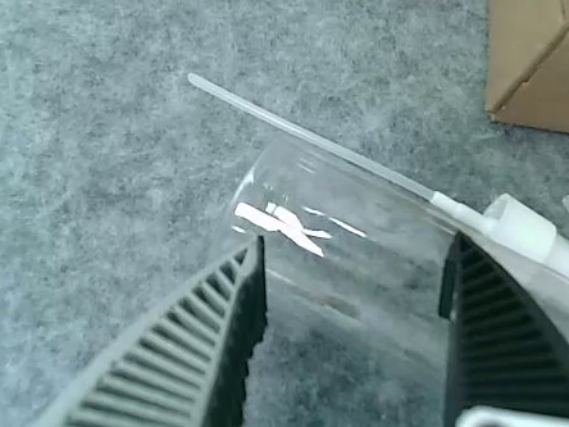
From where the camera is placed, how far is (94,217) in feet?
0.637

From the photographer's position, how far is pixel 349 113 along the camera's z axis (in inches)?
8.17

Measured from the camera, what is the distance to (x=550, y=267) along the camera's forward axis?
6.39 inches

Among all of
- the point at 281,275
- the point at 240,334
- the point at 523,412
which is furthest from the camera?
the point at 281,275

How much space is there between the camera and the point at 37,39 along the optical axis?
218 millimetres

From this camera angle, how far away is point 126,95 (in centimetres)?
20.8

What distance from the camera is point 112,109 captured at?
20.7 centimetres

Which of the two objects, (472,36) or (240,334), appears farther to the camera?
(472,36)

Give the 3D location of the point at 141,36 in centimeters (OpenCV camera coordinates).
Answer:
(-5.3, -6.6, 21.9)

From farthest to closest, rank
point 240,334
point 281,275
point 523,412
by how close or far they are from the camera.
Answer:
point 281,275
point 240,334
point 523,412

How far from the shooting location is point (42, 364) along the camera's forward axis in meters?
0.179

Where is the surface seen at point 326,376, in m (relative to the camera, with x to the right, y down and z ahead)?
(0.012, 0.048, 0.171)

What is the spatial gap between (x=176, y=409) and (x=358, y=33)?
0.173m

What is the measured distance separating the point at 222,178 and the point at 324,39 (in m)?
0.070

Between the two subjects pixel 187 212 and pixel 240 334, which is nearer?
pixel 240 334

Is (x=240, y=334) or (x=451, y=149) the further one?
(x=451, y=149)

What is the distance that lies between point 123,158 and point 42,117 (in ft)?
0.110

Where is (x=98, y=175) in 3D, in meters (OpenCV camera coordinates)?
(-0.062, -0.013, 0.200)

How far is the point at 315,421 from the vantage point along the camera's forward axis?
16.9 centimetres

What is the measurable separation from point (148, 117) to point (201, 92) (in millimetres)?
21

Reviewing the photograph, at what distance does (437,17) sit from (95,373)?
0.627ft

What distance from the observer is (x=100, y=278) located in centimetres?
18.6
